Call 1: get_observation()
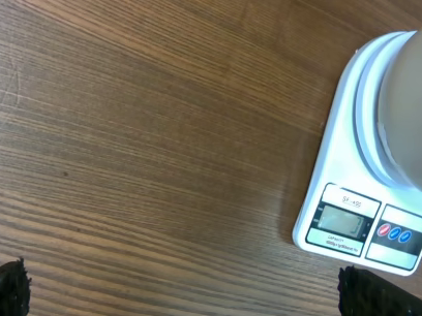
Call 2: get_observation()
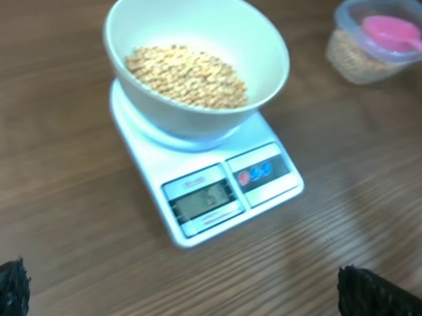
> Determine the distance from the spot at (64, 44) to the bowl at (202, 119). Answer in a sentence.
The distance is about 23.4 cm.
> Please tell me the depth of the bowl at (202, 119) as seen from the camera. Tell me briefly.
Estimated at 27.1 cm.
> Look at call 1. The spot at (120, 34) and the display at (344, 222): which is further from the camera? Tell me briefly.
Farther: the display at (344, 222)
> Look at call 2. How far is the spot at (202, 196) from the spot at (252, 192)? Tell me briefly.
~5.3 cm
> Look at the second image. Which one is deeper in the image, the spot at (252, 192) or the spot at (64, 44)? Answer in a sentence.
I'd go with the spot at (64, 44).
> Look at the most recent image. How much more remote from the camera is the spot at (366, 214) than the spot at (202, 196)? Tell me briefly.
6.4 cm, approximately.
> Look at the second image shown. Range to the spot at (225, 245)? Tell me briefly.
31.6 cm from the camera.
